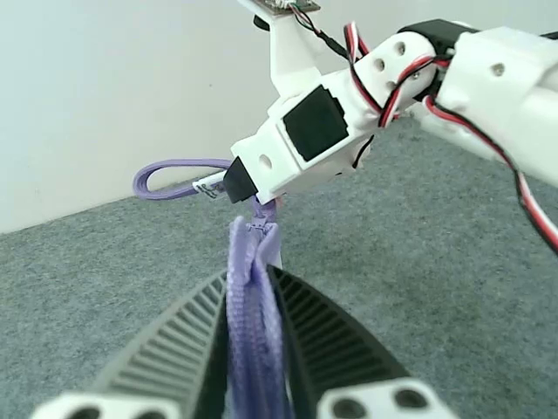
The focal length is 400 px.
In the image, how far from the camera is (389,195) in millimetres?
599

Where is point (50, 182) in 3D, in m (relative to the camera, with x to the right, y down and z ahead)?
(-0.311, -0.034, 0.558)

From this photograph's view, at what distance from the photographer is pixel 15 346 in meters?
0.432

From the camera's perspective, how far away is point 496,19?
0.686 meters

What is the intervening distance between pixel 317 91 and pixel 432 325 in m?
0.318

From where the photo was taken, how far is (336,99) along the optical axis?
231mm

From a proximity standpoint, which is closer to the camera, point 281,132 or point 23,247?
point 281,132

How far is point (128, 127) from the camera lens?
22.54 inches

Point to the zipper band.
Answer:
(254, 350)

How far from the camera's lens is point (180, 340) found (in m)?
0.095

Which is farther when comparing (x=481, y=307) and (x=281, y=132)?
(x=481, y=307)

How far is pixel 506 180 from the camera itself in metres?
0.644

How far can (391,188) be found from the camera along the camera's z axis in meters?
0.613

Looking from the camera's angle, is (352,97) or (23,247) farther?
(23,247)

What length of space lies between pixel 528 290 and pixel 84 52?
1.993ft

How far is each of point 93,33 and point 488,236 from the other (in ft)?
1.864

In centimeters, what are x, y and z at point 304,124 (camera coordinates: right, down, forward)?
(2.0, -5.0, 23.9)
